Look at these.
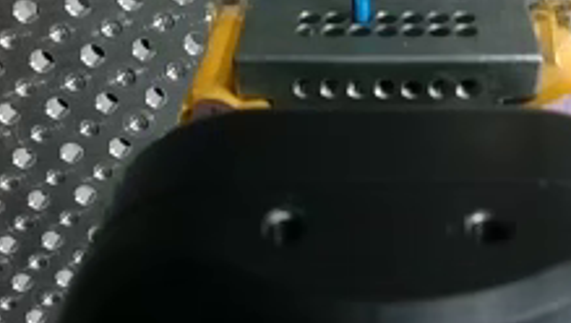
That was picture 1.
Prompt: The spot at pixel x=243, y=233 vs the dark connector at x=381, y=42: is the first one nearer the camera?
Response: Yes

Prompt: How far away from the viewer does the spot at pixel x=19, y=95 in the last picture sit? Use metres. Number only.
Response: 0.321

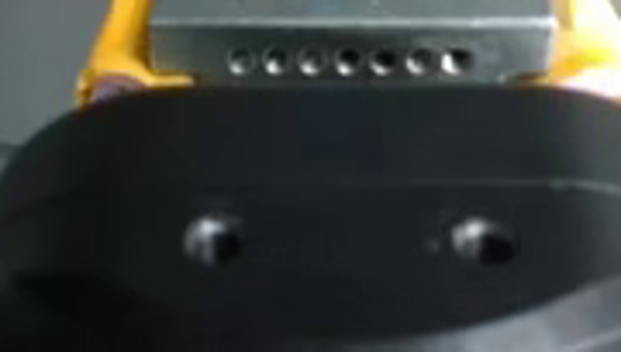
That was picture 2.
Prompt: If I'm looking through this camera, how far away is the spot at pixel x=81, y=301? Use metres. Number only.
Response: 0.074

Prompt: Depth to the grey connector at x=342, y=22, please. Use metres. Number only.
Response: 0.116

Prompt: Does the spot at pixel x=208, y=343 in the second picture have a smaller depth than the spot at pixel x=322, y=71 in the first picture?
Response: Yes

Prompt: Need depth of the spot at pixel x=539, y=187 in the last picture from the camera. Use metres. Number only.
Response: 0.082

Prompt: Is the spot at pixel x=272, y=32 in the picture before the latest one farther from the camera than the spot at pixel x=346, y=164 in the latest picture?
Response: Yes

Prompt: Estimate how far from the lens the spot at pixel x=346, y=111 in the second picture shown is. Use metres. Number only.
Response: 0.092

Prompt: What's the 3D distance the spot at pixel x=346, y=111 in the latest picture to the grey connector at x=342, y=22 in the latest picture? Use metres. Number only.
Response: 0.027

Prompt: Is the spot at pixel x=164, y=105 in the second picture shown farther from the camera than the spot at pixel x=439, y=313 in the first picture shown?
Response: Yes

